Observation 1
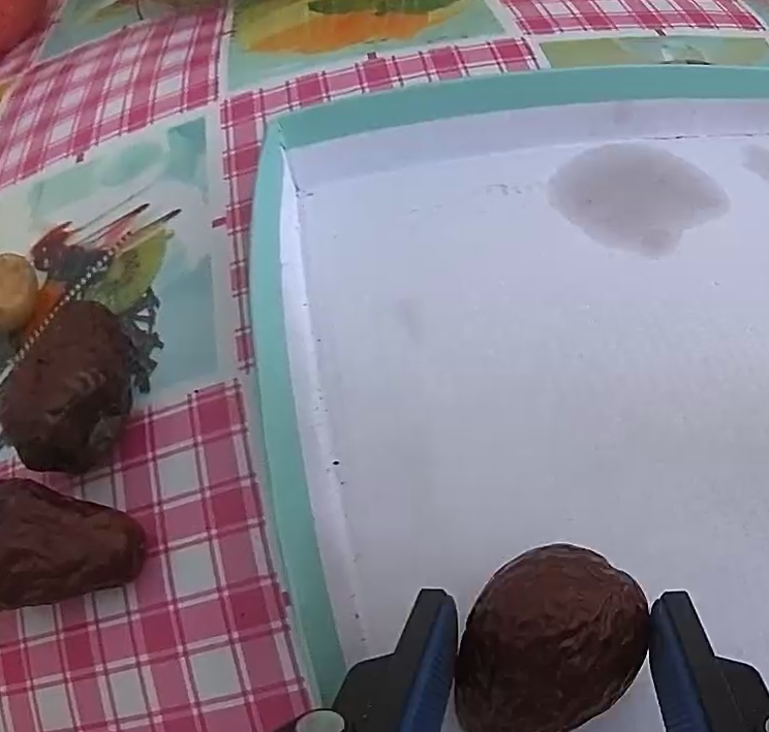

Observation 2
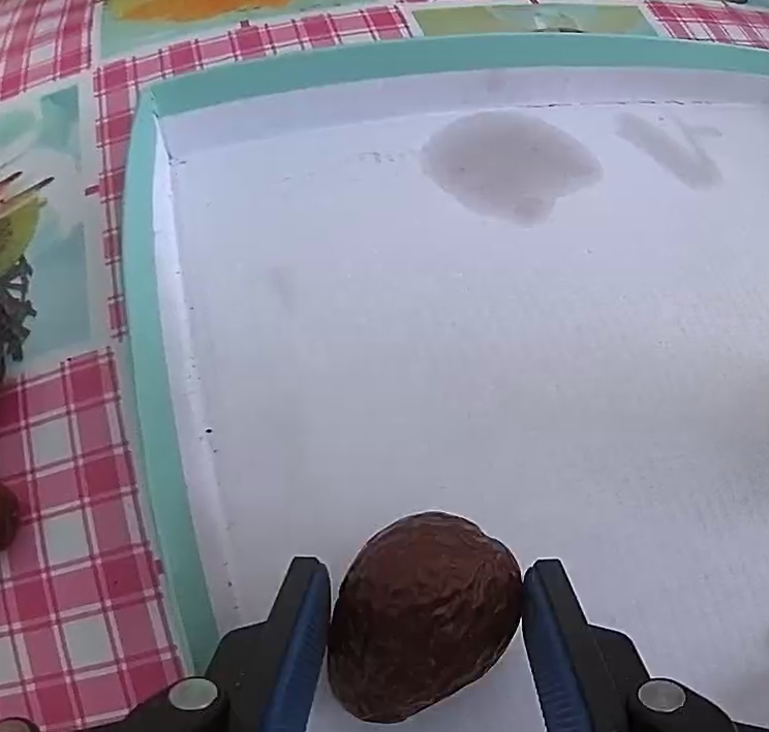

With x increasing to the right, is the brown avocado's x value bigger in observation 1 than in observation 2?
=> Yes.
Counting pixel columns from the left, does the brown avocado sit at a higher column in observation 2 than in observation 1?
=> No.
